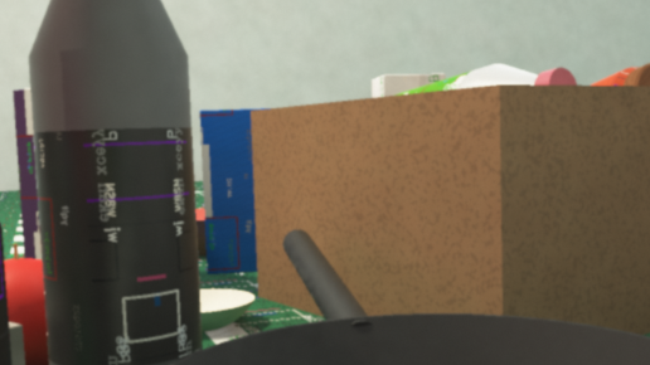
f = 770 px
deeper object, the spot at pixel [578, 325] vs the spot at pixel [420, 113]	spot at pixel [420, 113]
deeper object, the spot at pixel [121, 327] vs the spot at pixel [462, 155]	spot at pixel [462, 155]
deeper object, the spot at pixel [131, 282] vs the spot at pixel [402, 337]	spot at pixel [402, 337]
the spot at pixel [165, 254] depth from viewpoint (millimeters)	361
